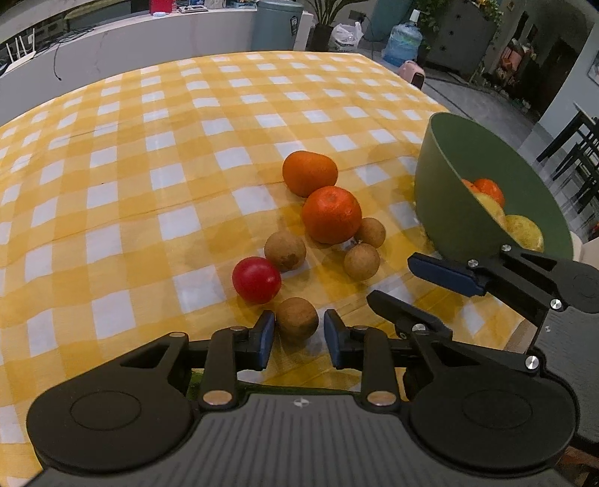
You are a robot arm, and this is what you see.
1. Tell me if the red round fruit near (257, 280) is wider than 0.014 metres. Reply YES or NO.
YES.
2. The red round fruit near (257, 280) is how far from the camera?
Approximately 16.5 centimetres.
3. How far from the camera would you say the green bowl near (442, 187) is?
Approximately 18.9 centimetres.
